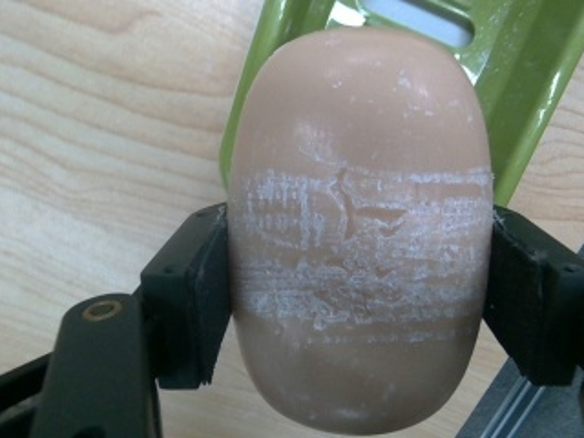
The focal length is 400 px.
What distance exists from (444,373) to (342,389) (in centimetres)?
2.1

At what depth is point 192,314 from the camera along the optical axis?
0.069 metres

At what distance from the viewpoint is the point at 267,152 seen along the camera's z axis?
2.81 inches

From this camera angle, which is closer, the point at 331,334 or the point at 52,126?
the point at 331,334

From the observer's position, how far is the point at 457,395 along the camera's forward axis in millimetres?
188

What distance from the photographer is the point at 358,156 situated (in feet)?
0.219

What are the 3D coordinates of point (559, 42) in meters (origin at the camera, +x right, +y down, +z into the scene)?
(0.086, -0.057, 0.120)

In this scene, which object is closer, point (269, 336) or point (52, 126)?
point (269, 336)

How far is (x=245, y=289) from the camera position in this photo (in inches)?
3.24

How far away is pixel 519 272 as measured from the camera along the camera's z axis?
7.3 centimetres

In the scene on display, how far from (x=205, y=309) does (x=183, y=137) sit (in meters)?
0.101

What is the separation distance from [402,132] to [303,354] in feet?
0.150

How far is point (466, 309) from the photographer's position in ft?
0.250

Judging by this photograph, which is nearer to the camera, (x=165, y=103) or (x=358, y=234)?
(x=358, y=234)

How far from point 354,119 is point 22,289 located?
0.173 metres

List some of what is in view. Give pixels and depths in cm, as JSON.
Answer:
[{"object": "green soap dish", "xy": [530, 83], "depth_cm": 12.7}, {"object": "pale pink oval soap bar", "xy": [358, 227], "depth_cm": 6.9}]

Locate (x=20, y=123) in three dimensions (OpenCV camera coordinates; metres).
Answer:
(-0.101, -0.036, 0.159)

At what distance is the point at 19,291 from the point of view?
17.9 cm
